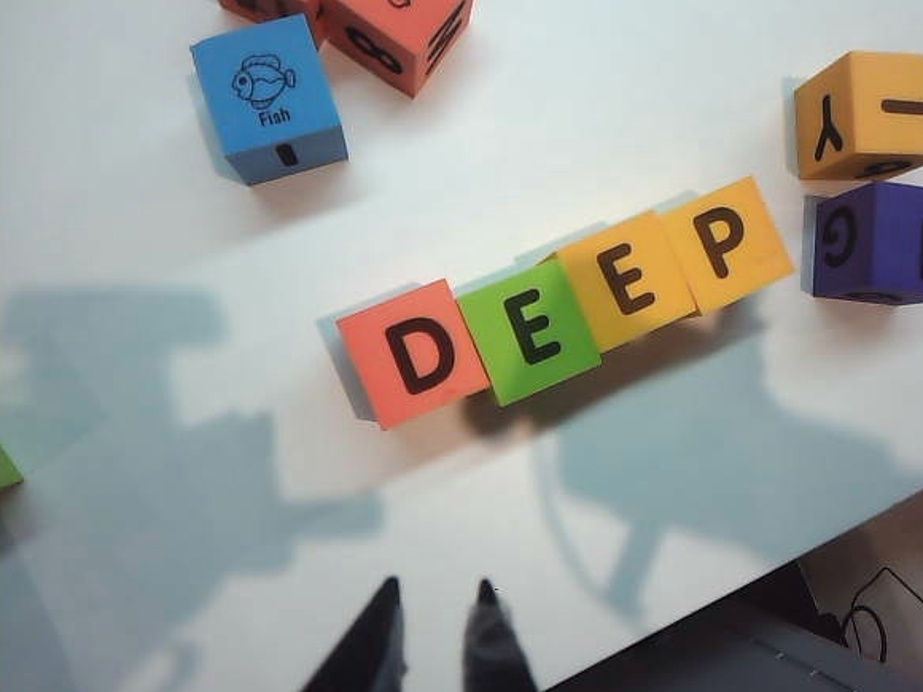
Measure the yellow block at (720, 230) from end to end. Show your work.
Physical span ≈ 4.8 cm
Opposite edges: (705, 196), (748, 292)
Span in the image = √((748 − 705)² + (292 − 196)²) = 105 px
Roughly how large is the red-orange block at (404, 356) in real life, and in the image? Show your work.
Physical span ≈ 4.9 cm
Opposite edges: (359, 375), (468, 331)
Span in the image = √((468 − 359)² + (375 − 331)²) = 118 px
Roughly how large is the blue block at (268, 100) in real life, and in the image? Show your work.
Physical span ≈ 6.4 cm
Opposite edges: (247, 28), (291, 173)
Span in the image = √((291 − 247)² + (173 − 28)²) = 152 px
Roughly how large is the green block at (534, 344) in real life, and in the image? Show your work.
Physical span ≈ 5.0 cm
Opposite edges: (507, 278), (551, 384)
Span in the image = √((551 − 507)² + (384 − 278)²) = 115 px
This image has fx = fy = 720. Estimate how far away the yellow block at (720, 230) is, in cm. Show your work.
Depth = focal length × physical span ÷ span in the image = 720 × 4.8 ÷ 105 = 32.9 cm
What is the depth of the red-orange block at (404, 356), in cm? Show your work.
Depth = focal length × physical span ÷ span in the image = 720 × 4.9 ÷ 118 = 29.9 cm
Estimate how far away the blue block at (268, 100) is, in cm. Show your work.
Depth = focal length × physical span ÷ span in the image = 720 × 6.4 ÷ 152 = 30.3 cm
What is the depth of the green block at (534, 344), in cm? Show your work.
Depth = focal length × physical span ÷ span in the image = 720 × 5.0 ÷ 115 = 31.3 cm
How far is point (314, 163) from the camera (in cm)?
34.6
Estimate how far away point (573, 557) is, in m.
0.359
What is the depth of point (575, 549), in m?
0.359
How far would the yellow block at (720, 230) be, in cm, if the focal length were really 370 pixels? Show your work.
Depth = focal length × physical span ÷ span in the image = 370 × 4.8 ÷ 105 = 16.9 cm
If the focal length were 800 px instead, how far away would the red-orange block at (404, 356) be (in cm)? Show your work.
Depth = focal length × physical span ÷ span in the image = 800 × 4.9 ÷ 118 = 33.2 cm
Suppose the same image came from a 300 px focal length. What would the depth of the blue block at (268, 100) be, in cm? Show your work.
Depth = focal length × physical span ÷ span in the image = 300 × 6.4 ÷ 152 = 12.6 cm
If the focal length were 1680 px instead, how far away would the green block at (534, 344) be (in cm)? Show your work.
Depth = focal length × physical span ÷ span in the image = 1680 × 5.0 ÷ 115 = 73.0 cm
